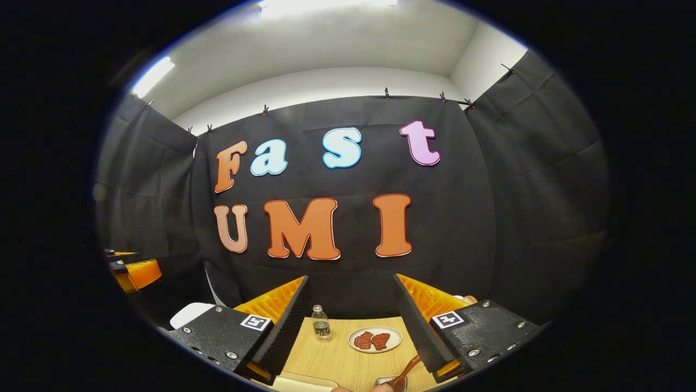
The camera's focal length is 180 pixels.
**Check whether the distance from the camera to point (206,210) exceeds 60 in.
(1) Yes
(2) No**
(2) No

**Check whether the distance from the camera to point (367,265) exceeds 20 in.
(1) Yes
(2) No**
(1) Yes

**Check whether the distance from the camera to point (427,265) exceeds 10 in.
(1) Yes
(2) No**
(1) Yes

